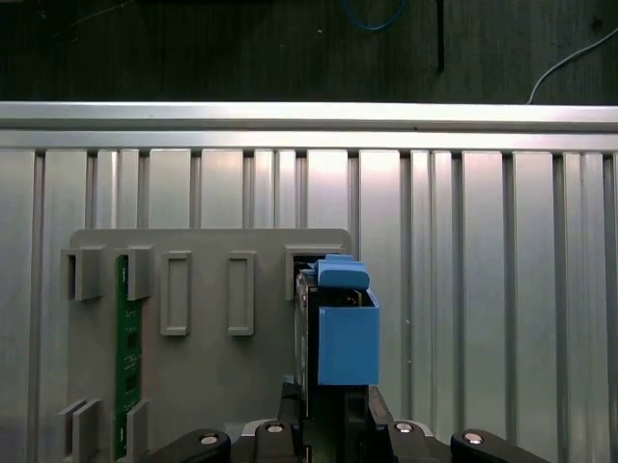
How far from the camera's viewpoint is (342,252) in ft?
0.914

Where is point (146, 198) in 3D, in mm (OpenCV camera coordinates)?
(-123, -29, 287)

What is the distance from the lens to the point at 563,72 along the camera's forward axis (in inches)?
45.86

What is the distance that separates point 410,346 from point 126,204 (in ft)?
0.784

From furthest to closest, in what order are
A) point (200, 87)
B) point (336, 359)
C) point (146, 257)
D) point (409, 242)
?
point (200, 87) → point (409, 242) → point (146, 257) → point (336, 359)

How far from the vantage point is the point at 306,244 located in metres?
0.280

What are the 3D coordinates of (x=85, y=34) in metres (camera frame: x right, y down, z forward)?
(-0.665, -0.601, 1.121)

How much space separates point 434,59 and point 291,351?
1132 mm

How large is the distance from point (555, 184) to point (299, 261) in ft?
0.692

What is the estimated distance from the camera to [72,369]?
0.900 ft

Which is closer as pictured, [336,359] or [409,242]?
[336,359]

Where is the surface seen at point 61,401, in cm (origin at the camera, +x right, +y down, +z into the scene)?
(-18.3, 12.2, 27.8)

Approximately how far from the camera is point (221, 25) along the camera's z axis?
3.676 ft

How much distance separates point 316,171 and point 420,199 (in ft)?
0.270

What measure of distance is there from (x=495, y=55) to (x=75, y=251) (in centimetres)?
128.8

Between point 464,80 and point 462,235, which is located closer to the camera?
point 462,235

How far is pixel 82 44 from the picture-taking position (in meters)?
1.120

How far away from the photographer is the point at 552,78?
1.162 meters

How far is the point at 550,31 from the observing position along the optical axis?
1170mm

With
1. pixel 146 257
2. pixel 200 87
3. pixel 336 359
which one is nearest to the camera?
pixel 336 359

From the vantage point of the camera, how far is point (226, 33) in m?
1.120

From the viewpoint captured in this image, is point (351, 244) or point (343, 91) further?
point (343, 91)

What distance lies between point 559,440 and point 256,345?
0.242 metres
